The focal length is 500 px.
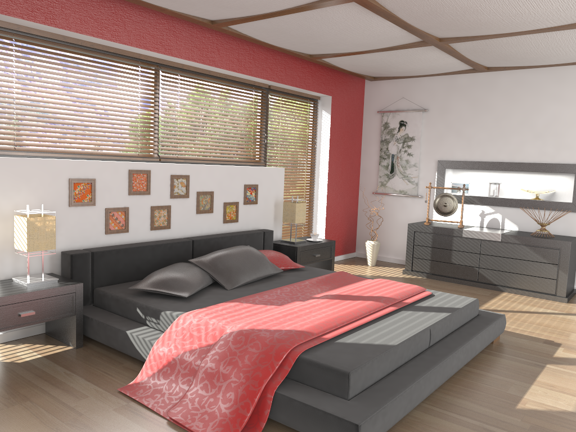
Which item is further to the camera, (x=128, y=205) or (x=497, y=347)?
(x=128, y=205)

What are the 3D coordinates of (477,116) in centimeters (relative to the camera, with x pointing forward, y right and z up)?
(587, 223, 118)

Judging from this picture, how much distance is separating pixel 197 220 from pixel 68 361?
1.78m

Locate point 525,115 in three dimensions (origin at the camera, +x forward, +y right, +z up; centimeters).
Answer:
(555, 264, 112)

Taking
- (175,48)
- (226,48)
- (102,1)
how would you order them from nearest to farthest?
(102,1)
(175,48)
(226,48)

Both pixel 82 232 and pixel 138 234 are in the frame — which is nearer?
pixel 82 232

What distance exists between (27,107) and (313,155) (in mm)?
3486

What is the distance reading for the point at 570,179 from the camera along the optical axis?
218 inches

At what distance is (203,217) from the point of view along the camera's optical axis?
4545 millimetres

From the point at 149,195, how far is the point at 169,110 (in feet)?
2.87

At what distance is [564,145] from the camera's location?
5.33m

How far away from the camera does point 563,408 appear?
105 inches

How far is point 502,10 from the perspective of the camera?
3349 mm

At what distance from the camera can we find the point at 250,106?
17.4 ft

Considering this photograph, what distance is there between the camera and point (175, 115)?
15.1 ft

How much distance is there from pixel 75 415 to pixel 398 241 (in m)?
4.92

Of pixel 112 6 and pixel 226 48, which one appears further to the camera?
pixel 226 48

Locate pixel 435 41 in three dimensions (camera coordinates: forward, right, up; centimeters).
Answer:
(437, 129, 153)

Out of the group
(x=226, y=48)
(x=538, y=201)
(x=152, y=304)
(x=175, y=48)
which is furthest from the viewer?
(x=538, y=201)

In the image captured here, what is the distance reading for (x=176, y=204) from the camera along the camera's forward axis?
4280mm

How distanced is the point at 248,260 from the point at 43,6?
2.28 meters

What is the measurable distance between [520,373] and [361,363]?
135 centimetres

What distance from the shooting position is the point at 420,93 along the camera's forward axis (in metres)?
6.29
